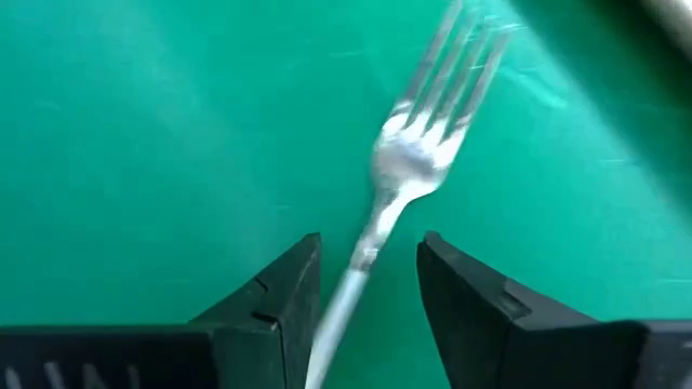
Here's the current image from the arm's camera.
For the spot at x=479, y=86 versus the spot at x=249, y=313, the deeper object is the spot at x=479, y=86.
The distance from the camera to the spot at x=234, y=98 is 14 centimetres.
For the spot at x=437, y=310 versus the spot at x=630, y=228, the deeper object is the spot at x=630, y=228.
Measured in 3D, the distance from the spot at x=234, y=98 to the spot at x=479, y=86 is 10 centimetres.
